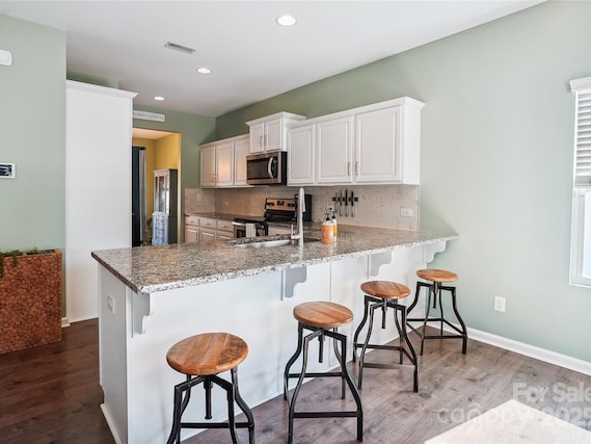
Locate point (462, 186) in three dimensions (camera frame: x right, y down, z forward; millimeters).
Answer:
(1463, -310, 3122)

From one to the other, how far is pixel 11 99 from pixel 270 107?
312cm

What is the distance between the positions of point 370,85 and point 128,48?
2.50 m

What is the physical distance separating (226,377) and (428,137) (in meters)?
2.71

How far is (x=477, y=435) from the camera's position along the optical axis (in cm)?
184

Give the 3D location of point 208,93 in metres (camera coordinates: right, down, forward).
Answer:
(-1.22, -1.80, 4.91)

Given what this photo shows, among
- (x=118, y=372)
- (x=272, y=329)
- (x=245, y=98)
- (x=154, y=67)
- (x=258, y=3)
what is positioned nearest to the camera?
(x=118, y=372)

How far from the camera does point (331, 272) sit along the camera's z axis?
2471mm

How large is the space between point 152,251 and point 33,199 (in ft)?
5.72

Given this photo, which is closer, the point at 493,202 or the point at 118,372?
the point at 118,372

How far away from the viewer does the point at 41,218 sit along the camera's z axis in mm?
3076

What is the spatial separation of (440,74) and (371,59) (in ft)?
2.61

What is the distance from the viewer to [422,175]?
11.1ft

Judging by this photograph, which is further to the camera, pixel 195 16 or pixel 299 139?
pixel 299 139

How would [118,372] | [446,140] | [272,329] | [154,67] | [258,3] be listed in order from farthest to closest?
1. [154,67]
2. [446,140]
3. [258,3]
4. [272,329]
5. [118,372]

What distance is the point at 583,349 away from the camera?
8.30ft

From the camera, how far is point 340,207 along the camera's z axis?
4.18 metres

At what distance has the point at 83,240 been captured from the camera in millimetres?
3543

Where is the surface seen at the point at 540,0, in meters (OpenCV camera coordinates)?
(1.78, -1.61, 2.60)

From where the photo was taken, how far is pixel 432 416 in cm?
198

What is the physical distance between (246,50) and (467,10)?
1955 mm

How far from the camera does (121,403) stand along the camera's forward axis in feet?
5.55
